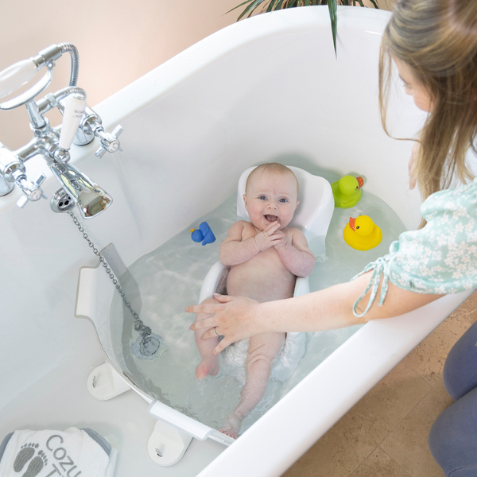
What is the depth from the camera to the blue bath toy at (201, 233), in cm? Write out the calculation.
Edges: (201, 223), (211, 243)
Actual size across the line of sight: about 7.6 cm
Size in pixels = sqrt((211 - 201)^2 + (243 - 223)^2) = 22 px
Focal length: about 440 px
Depth = focal length * actual size / size in pixels = 440 * 7.6 / 22 = 152.0 cm
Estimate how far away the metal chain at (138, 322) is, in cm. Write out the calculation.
Edges: (67, 212), (148, 336)
Actual size across the line of sight: about 41.9 cm
Size in pixels = sqrt((148 - 67)^2 + (336 - 212)^2) = 148 px
Depth = focal length * actual size / size in pixels = 440 * 41.9 / 148 = 124.6 cm
